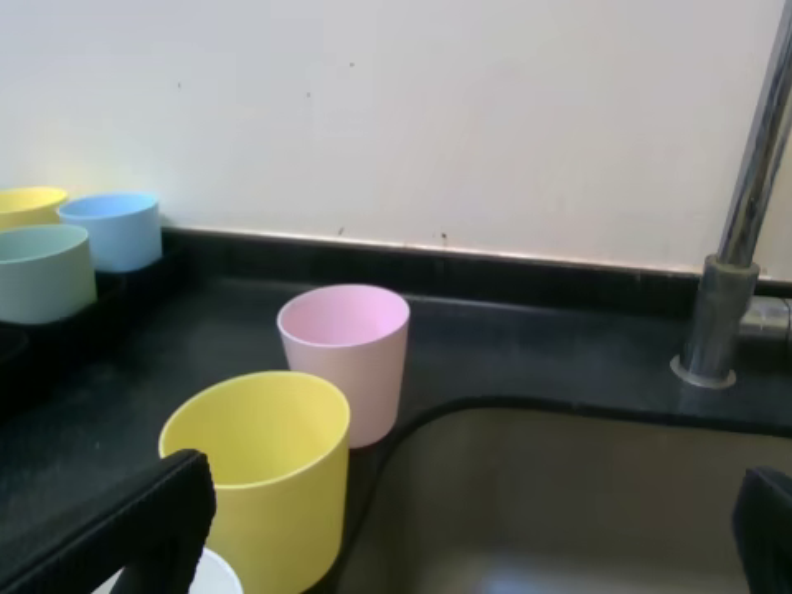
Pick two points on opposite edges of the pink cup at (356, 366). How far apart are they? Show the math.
Real size: about 6.4 cm
Edge pixels: (289, 366), (403, 366)
Size in pixels = 403 - 289 = 114 px
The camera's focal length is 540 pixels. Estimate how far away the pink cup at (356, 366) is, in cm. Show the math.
Distance = focal length * real size / size in pixels = 540 * 6.4 / 114 = 30.3 cm
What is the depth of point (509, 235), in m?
0.485
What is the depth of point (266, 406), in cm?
26.1
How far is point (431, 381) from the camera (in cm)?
39.4
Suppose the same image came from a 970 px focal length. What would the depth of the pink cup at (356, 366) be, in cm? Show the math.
Distance = focal length * real size / size in pixels = 970 * 6.4 / 114 = 54.5 cm
